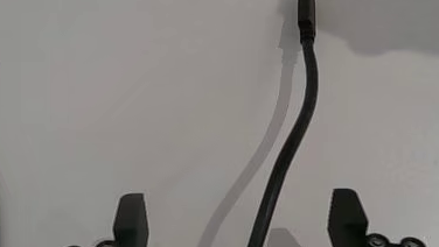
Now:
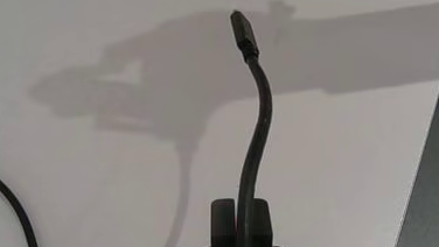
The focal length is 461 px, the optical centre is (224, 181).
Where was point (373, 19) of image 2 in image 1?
out of view
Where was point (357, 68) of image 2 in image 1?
out of view
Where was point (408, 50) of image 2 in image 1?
out of view
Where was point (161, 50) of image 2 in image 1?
out of view
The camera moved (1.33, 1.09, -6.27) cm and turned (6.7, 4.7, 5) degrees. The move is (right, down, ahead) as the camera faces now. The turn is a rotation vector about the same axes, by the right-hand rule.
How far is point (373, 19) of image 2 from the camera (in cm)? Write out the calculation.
Same point in image 1: out of view, so can't triangulate
Estimated depth ≈ 38.4 cm
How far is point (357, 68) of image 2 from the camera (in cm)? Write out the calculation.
Same point in image 1: out of view, so can't triangulate
Estimated depth ≈ 35.4 cm
